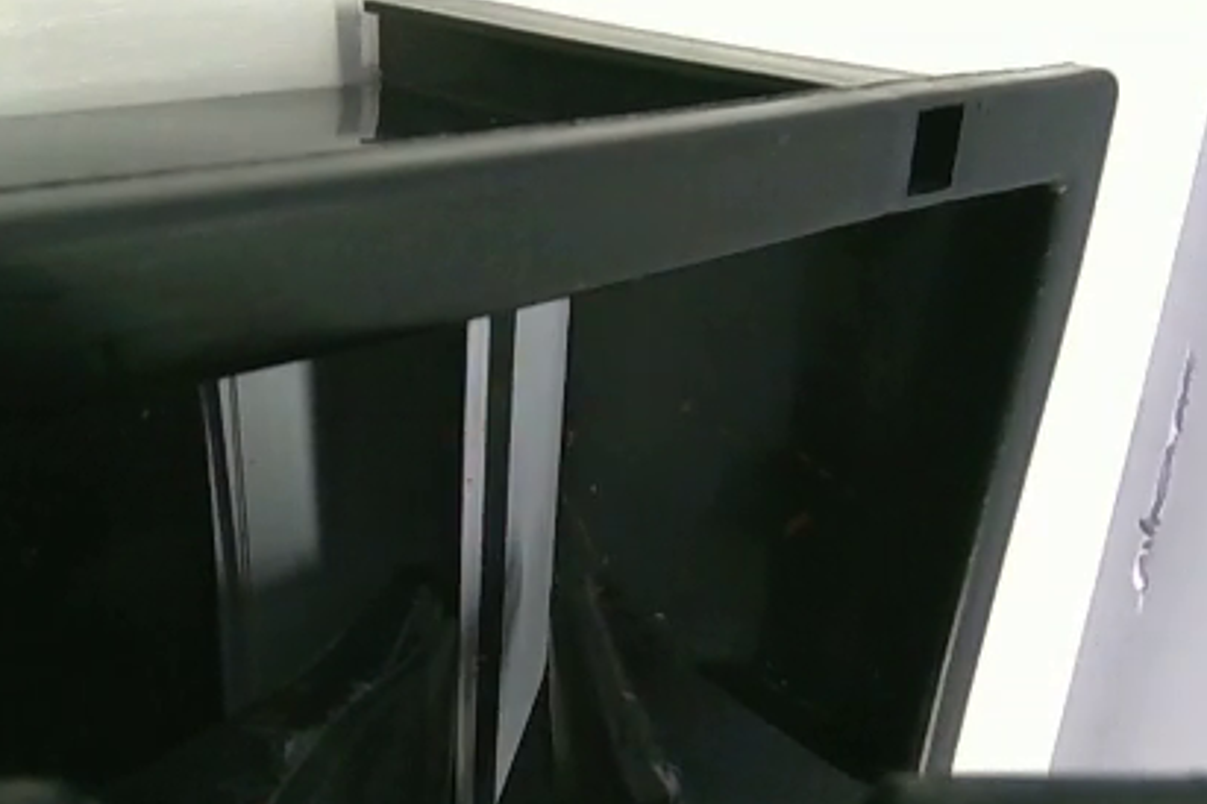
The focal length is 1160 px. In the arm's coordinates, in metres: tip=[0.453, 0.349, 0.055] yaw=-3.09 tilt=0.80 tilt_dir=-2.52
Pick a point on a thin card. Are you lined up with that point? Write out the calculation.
Thin card: pixel (524, 535)
Where the gripper would land if lowered straight down: (470, 556)
Error right in the picture ≈ 0.013 m
Error up in the picture ≈ -0.004 m
Picture right, in the arm's axes = (cos(yaw), sin(yaw)) = (cos(-3.09), sin(-3.09)) = (-0.999, -0.052)
Picture up, in the arm's axes = (-sin(yaw), cos(yaw)) = (0.052, -0.999)
Move = error right × picture right + error up × picture up = 0.013 × (-0.999, -0.052) + (-0.004) × (0.052, -0.999) = (-0.013, 0.003) m
Target = tip + move = (0.453, 0.349) + (-0.013, 0.003) = (0.440, 0.352) m
Distance to move = √((-0.013)² + 0.003²) = 0.013 m
Lined up (within 0.02 m)? 0.013 < 0.02, so yes
